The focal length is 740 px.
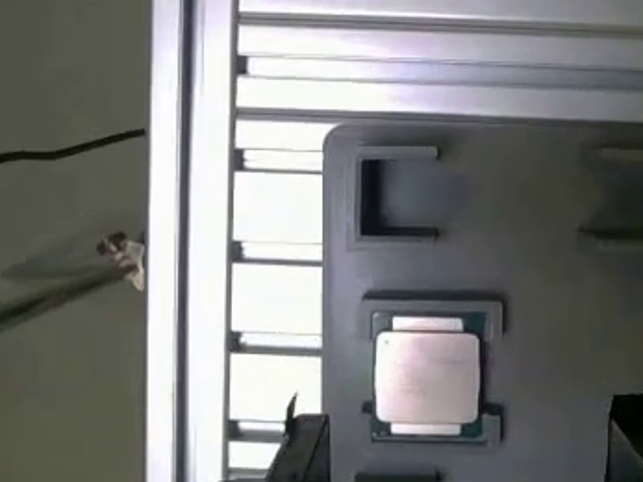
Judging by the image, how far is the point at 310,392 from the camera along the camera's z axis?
1.065 ft

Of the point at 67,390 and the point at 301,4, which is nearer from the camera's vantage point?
the point at 301,4

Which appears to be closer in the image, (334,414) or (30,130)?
(334,414)

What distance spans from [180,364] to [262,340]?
3.8 centimetres

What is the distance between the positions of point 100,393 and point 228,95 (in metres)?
1.016

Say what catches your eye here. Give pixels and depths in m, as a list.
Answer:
- cpu (427, 379): 0.296 m

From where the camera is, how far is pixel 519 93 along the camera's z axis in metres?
0.298

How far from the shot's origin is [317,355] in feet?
1.058

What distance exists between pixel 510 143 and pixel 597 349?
0.094 meters

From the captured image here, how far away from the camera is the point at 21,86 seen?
119.1cm

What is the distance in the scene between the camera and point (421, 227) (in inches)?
11.97

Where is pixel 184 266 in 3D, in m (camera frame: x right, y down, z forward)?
(-0.059, 0.011, 0.329)

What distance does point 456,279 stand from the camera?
0.995ft

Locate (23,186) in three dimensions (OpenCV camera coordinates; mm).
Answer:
(-463, -87, 1206)

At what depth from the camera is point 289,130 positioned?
0.314 m

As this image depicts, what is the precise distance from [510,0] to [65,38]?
1.021m

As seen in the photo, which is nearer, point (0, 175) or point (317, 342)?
point (317, 342)

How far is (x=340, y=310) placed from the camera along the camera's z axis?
1.021 ft
